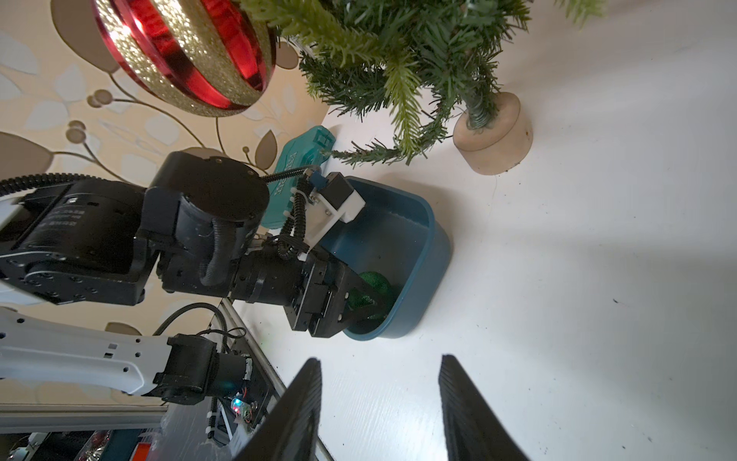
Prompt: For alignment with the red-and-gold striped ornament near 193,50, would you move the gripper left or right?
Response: left

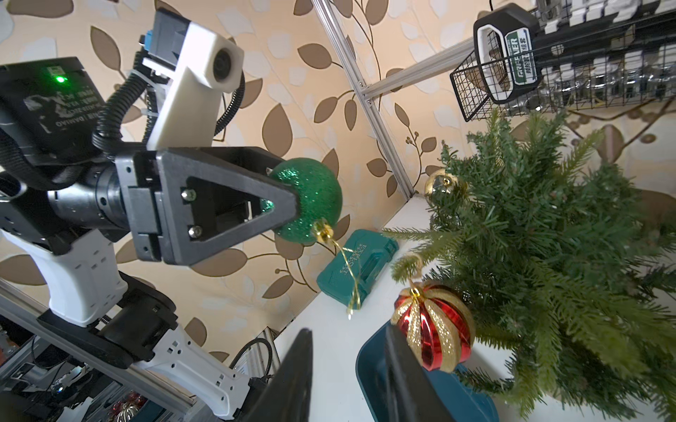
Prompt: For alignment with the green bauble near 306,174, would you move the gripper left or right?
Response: left

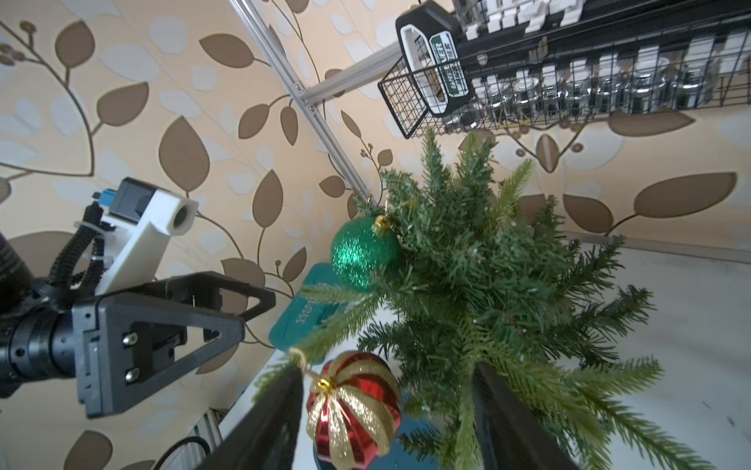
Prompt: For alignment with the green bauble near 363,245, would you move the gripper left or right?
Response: left

